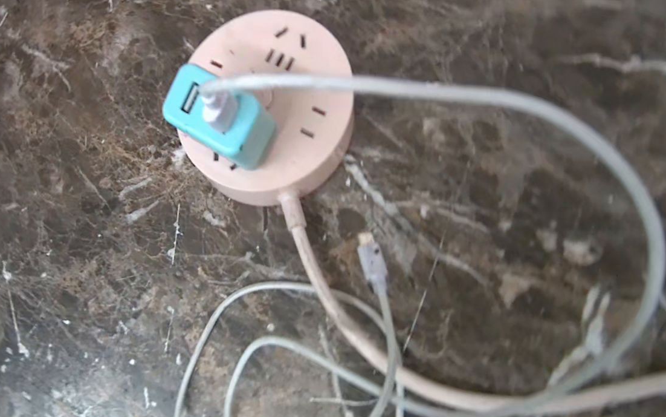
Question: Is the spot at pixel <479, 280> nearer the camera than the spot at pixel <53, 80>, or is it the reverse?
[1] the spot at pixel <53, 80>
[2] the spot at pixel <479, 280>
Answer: [2]

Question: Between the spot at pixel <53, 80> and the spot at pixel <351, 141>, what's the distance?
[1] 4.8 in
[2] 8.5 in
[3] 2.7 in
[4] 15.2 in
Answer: [2]

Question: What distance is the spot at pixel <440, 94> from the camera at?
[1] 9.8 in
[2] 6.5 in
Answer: [1]

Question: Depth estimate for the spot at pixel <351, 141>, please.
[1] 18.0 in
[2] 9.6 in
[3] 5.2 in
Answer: [2]

